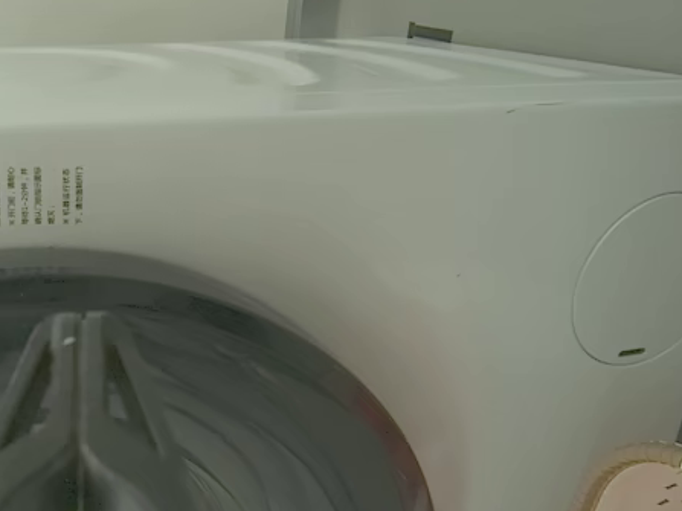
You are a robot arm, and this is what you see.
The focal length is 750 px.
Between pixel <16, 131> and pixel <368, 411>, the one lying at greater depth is pixel <368, 411>.
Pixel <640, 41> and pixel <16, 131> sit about 48.8 centimeters from each other.
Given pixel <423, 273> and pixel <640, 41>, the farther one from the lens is pixel <640, 41>.
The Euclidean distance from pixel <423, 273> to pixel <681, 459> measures 15.3 centimeters.
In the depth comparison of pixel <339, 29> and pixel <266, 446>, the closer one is pixel <266, 446>.
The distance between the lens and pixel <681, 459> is 42.4 centimeters.
